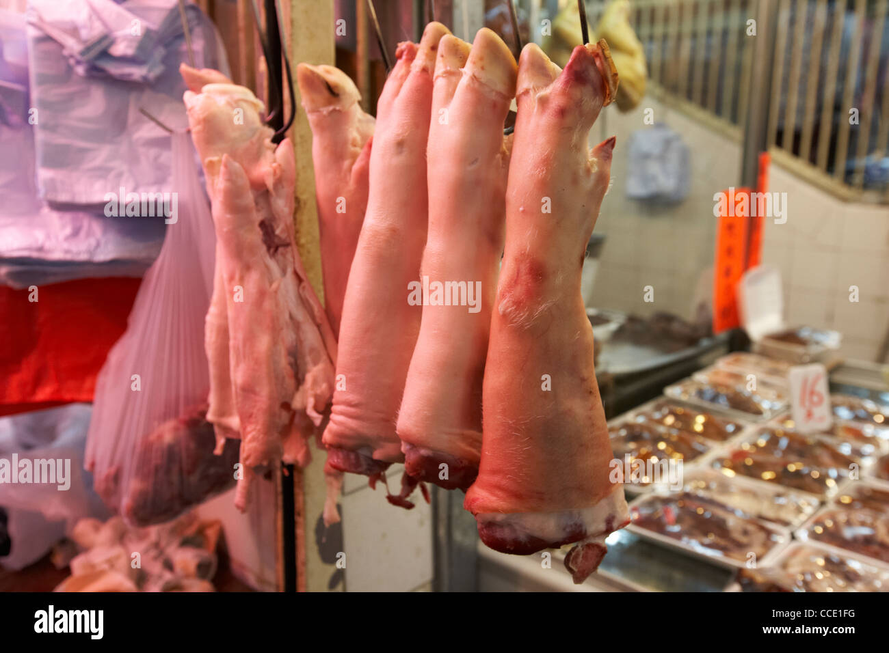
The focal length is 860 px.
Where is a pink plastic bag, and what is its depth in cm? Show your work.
Position in the image: (163, 375)
Endpoints: (145, 524), (187, 135)
Size in pixels = √((187 − 145)² + (524 − 135)²) = 391 px
Actual size ≈ 36.8 cm
Depth = focal length × actual size ÷ size in pixels = 860 × 36.8 ÷ 391 = 80.9 cm
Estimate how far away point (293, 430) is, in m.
0.685
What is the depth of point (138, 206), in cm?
81.8
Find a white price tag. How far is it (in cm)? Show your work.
Position in the image: (810, 398)
Endpoints: (806, 365), (814, 432)
Size in pixels = √((814 − 806)² + (432 − 365)²) = 67 px
Actual size ≈ 9.8 cm
Depth = focal length × actual size ÷ size in pixels = 860 × 9.8 ÷ 67 = 125.8 cm
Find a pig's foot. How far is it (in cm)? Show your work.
Position in the image: (557, 529)
Endpoints: (481, 537), (628, 522)
Size in pixels = √((628 − 481)² + (537 − 522)²) = 148 px
Actual size ≈ 9.4 cm
Depth = focal length × actual size ÷ size in pixels = 860 × 9.4 ÷ 148 = 54.6 cm
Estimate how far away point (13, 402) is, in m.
0.832
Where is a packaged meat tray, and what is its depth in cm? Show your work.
Position in the image: (705, 529)
Endpoints: (630, 509), (779, 546)
Size in pixels = √((779 − 630)² + (546 − 509)²) = 154 px
Actual size ≈ 17.7 cm
Depth = focal length × actual size ÷ size in pixels = 860 × 17.7 ÷ 154 = 98.8 cm
